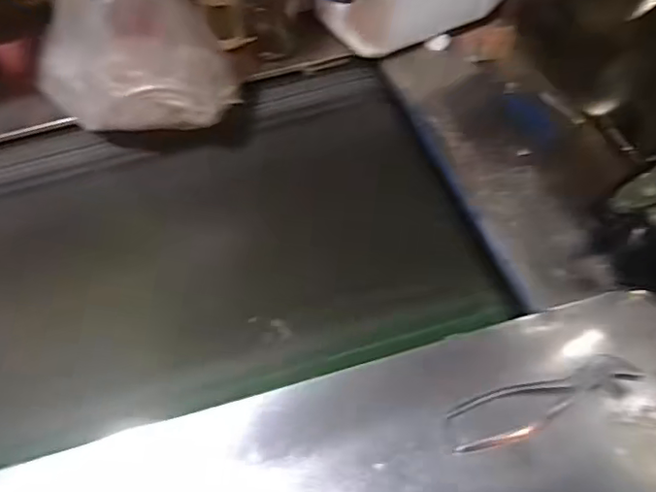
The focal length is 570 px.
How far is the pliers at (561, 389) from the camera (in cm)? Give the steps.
Opposite edges: (447, 437), (643, 373)
True span parallel to the image plane ~ 19.9 cm
Span in the image = sqrt((643 - 447)**2 + (437 - 373)**2) = 206 px
Distance from the camera = focal length * true span / span in the image = 570 * 19.9 / 206 = 55.1 cm
